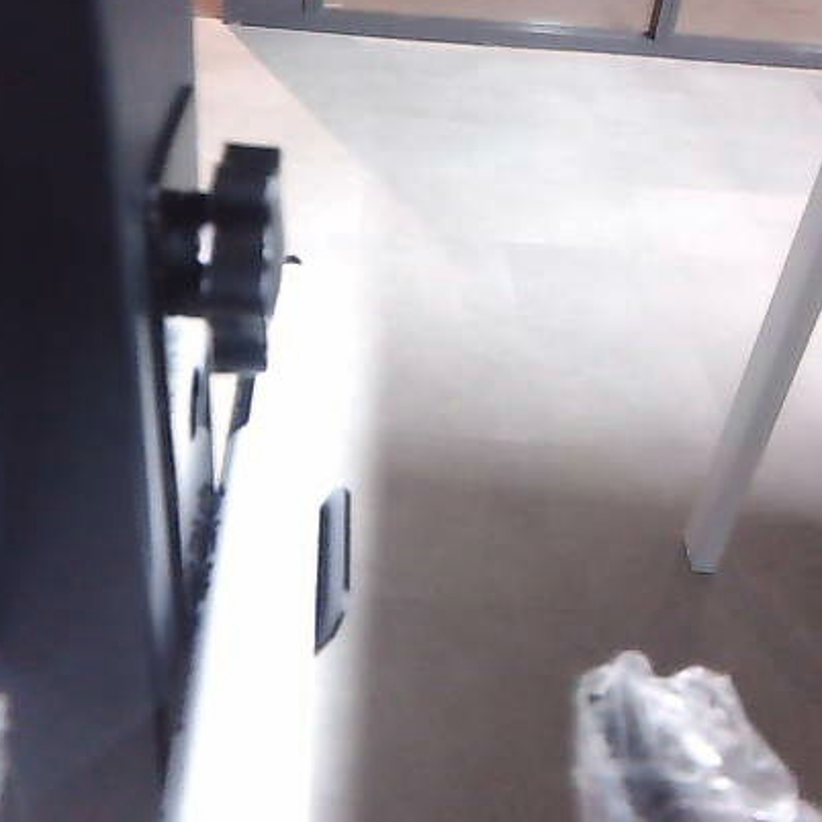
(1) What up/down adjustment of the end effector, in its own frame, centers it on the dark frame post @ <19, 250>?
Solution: 1.9 inches up
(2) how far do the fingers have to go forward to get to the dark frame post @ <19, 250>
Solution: roughly 0.2 inches
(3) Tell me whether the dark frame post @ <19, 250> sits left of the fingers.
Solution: yes
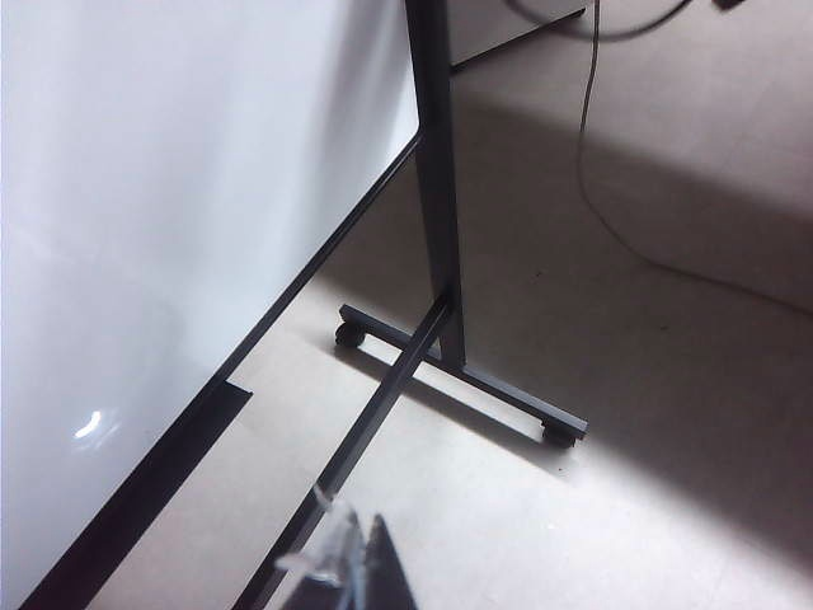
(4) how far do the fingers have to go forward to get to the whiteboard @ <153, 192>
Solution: roughly 10.0 inches
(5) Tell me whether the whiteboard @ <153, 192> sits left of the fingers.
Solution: yes
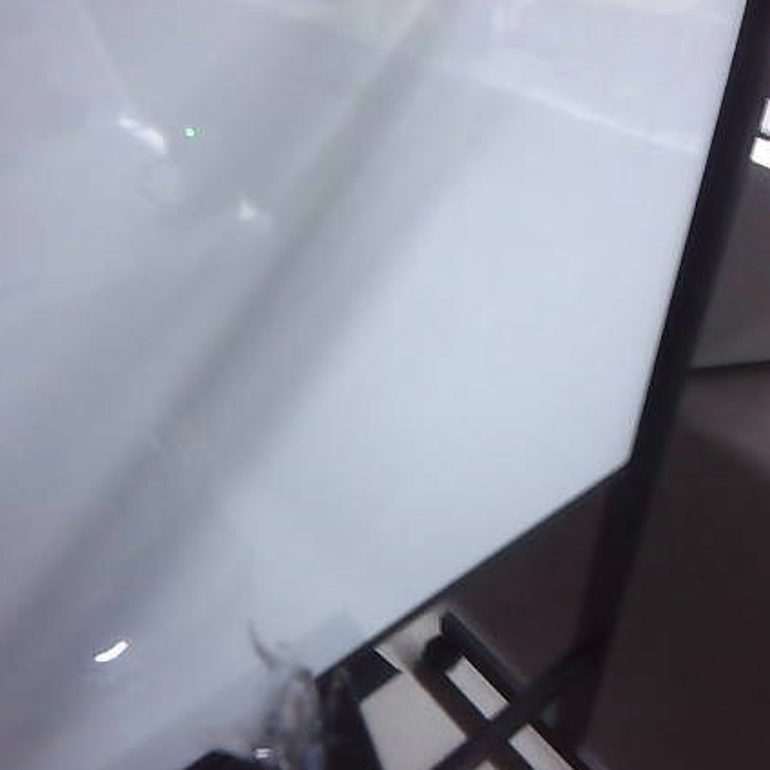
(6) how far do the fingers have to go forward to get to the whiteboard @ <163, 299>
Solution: roughly 10.5 inches
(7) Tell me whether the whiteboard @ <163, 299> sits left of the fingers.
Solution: yes
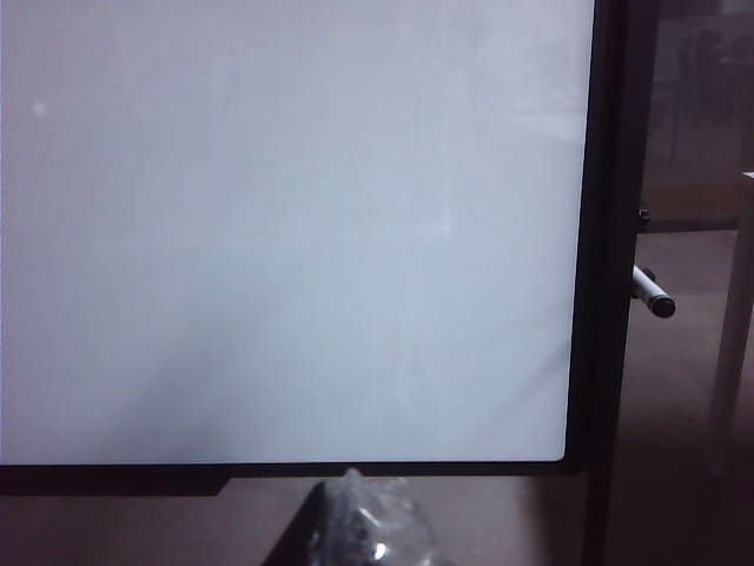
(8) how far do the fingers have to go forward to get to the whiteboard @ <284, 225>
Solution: roughly 12.4 inches
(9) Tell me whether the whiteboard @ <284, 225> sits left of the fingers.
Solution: yes
